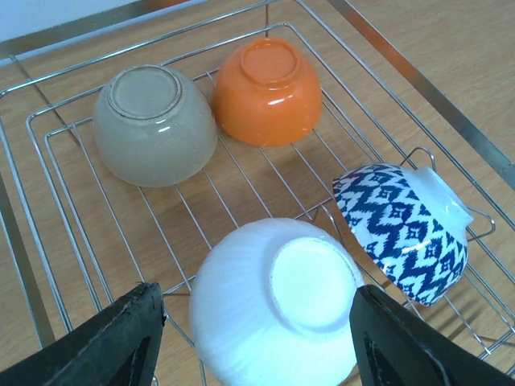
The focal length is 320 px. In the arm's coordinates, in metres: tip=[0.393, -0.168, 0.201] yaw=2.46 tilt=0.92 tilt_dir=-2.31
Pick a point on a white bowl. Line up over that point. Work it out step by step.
White bowl: at (274, 289)
Going straight down, the gripper lands at: (245, 320)
Gap right in the picture ≈ 0.014 m
Gap up in the picture ≈ 0.016 m
Picture right, in the arm's axes = (cos(yaw), sin(yaw)) = (cos(2.46), sin(2.46)) = (-0.777, 0.630)
Picture up, in the arm's axes = (-sin(yaw), cos(yaw)) = (-0.630, -0.777)
Move = gap right × picture right + gap up × picture up = 0.014 × (-0.777, 0.630) + 0.016 × (-0.630, -0.777) = (-0.021, -0.004) m
Target = tip + move = (0.393, -0.168) + (-0.021, -0.004) = (0.372, -0.172) m
Distance to move = √((-0.021)² + (-0.004)²) = 0.021 m
Lined up before the move (within 0.02 m)? 0.021 ≥ 0.02, so no
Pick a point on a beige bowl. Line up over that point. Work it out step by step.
Beige bowl: at (156, 136)
Going straight down, the gripper lands at: (245, 320)
Gap right in the picture ≈ -0.074 m
Gap up in the picture ≈ 0.137 m
Picture right, in the arm's axes = (cos(yaw), sin(yaw)) = (cos(2.46), sin(2.46)) = (-0.777, 0.630)
Picture up, in the arm's axes = (-sin(yaw), cos(yaw)) = (-0.630, -0.777)
Move = gap right × picture right + gap up × picture up = -0.074 × (-0.777, 0.630) + 0.137 × (-0.630, -0.777) = (-0.029, -0.153) m
Target = tip + move = (0.393, -0.168) + (-0.029, -0.153) = (0.364, -0.321) m
Distance to move = √((-0.029)² + (-0.153)²) = 0.156 m
Lined up before the move (within 0.02 m)? 0.156 ≥ 0.02, so no
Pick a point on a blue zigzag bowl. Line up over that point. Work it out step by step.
Blue zigzag bowl: at (403, 213)
Going straight down, the gripper lands at: (245, 320)
Gap right in the picture ≈ 0.098 m
Gap up in the picture ≈ 0.065 m
Picture right, in the arm's axes = (cos(yaw), sin(yaw)) = (cos(2.46), sin(2.46)) = (-0.777, 0.630)
Picture up, in the arm's axes = (-sin(yaw), cos(yaw)) = (-0.630, -0.777)
Move = gap right × picture right + gap up × picture up = 0.098 × (-0.777, 0.630) + 0.065 × (-0.630, -0.777) = (-0.117, 0.011) m
Target = tip + move = (0.393, -0.168) + (-0.117, 0.011) = (0.276, -0.157) m
Distance to move = √((-0.117)² + 0.011²) = 0.118 m
Lined up before the move (within 0.02 m)? 0.118 ≥ 0.02, so no
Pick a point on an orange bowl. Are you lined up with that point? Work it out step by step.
Orange bowl: at (267, 94)
Going straight down, the gripper lands at: (245, 320)
Gap right in the picture ≈ 0.015 m
Gap up in the picture ≈ 0.191 m
Picture right, in the arm's axes = (cos(yaw), sin(yaw)) = (cos(2.46), sin(2.46)) = (-0.777, 0.630)
Picture up, in the arm's axes = (-sin(yaw), cos(yaw)) = (-0.630, -0.777)
Move = gap right × picture right + gap up × picture up = 0.015 × (-0.777, 0.630) + 0.191 × (-0.630, -0.777) = (-0.132, -0.139) m
Target = tip + move = (0.393, -0.168) + (-0.132, -0.139) = (0.261, -0.307) m
Distance to move = √((-0.132)² + (-0.139)²) = 0.192 m
Lined up (within 0.02 m)? 0.192 ≥ 0.02, so no
